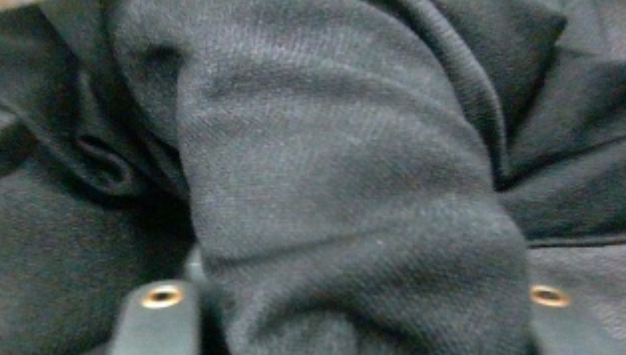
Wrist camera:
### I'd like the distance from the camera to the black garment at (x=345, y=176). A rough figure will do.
From the viewpoint of this photo, the black garment at (x=345, y=176) is 3 in away.

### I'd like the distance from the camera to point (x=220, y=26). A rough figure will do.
From the viewpoint of this photo, point (x=220, y=26) is 3 in away.

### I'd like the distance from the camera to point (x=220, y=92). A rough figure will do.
From the viewpoint of this photo, point (x=220, y=92) is 3 in away.

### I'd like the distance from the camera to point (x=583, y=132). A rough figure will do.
From the viewpoint of this photo, point (x=583, y=132) is 6 in away.

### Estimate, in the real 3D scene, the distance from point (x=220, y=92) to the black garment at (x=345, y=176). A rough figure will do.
Point (x=220, y=92) and the black garment at (x=345, y=176) sit about 1 in from each other.

